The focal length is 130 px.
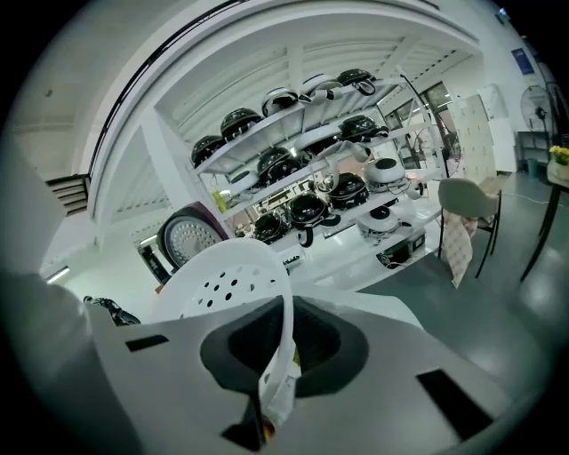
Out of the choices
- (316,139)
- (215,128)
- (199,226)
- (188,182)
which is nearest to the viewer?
(199,226)

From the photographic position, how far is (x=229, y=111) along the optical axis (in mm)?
1562

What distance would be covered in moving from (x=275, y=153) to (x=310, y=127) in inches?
29.07

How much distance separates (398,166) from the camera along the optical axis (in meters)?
0.818

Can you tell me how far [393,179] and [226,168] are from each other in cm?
151.7

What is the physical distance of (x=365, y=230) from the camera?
121.5 cm

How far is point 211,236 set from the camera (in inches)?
14.39

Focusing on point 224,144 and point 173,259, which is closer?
point 173,259

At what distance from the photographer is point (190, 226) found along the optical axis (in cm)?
34.8

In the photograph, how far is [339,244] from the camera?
140.7 cm

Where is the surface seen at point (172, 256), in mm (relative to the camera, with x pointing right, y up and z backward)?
(-403, -85, -385)

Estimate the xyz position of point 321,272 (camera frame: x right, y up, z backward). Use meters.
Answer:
(0.302, -0.362, -1.167)

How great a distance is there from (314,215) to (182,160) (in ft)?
3.844

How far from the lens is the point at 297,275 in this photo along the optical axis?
130.7 centimetres

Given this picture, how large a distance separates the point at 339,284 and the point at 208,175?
6.038 feet

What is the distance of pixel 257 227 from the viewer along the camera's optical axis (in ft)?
4.058

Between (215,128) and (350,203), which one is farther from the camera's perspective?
(215,128)
